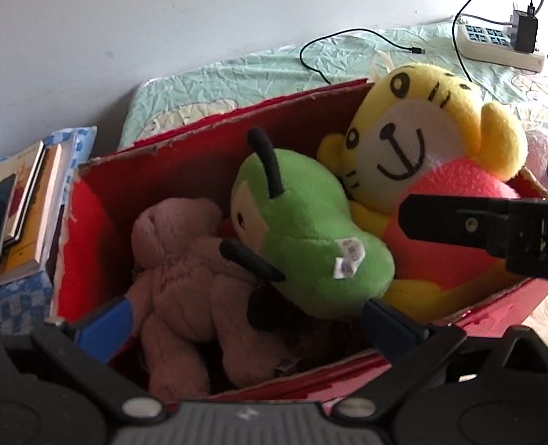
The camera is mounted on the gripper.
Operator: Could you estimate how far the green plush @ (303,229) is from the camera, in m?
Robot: About 0.180 m.
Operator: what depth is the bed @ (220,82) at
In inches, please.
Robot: It's about 21.2 in away.
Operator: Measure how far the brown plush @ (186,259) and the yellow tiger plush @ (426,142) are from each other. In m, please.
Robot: ~0.162 m
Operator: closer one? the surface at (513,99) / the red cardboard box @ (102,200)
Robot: The red cardboard box @ (102,200) is closer.
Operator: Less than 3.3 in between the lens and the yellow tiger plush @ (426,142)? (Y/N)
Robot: N
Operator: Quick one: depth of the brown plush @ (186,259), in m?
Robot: The depth is 0.221 m.
